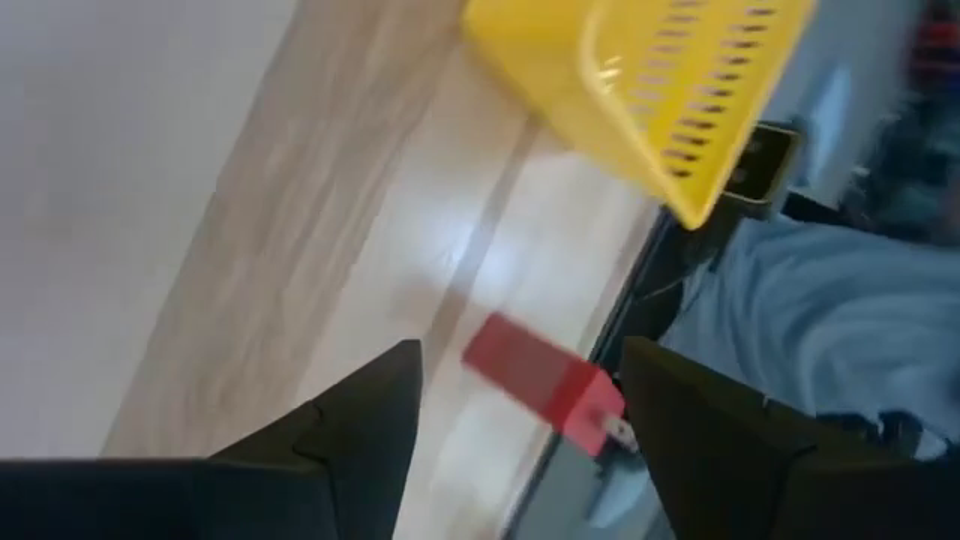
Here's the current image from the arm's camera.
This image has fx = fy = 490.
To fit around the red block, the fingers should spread 3 cm.
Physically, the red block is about 6 cm in length.
